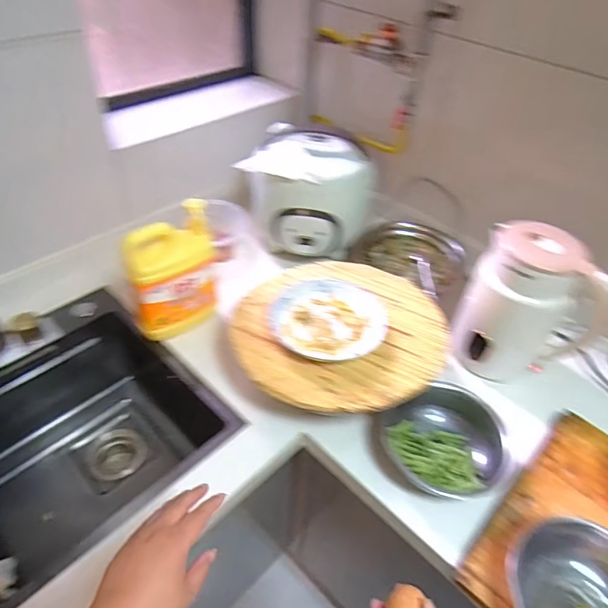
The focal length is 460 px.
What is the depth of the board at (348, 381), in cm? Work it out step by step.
Edge pixels: (228, 336), (449, 336)
Real span ≈ 36.7 cm
Span in the image = 449 − 228 = 221 px
Depth = focal length × real span / span in the image = 460 × 36.7 / 221 = 76.4 cm
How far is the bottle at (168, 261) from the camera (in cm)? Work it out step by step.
Edge pixels: (184, 201), (183, 332)
Real span ≈ 22.8 cm
Span in the image = √((184 − 183)² + (332 − 201)²) = 131 px
Depth = focal length × real span / span in the image = 460 × 22.8 / 131 = 80.1 cm
